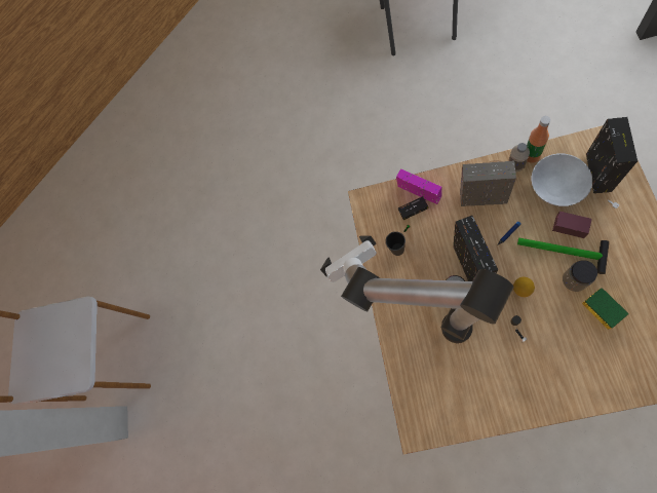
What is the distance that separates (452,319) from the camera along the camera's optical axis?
128.8 cm

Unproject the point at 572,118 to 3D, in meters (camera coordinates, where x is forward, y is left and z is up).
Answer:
(2.452, -1.347, 0.705)

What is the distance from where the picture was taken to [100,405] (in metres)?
2.578

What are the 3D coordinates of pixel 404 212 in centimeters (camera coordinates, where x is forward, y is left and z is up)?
(165.4, -27.9, 12.5)

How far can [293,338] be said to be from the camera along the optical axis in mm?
2441

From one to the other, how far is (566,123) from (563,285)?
4.511 feet

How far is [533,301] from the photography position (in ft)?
4.850

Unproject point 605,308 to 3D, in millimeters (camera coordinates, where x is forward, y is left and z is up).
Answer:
(1385, -868, -195)

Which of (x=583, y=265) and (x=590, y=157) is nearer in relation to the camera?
(x=583, y=265)

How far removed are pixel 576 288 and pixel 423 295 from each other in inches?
28.65

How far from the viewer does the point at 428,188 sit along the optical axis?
1593 mm

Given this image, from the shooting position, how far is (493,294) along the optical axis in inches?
34.44

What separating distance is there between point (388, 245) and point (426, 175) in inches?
13.03

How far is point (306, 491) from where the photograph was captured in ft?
7.211

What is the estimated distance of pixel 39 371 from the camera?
2.197 meters

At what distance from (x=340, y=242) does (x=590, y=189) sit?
4.414 ft

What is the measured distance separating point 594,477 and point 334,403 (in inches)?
47.65

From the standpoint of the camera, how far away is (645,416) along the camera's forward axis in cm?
195.6

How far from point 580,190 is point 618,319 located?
452mm
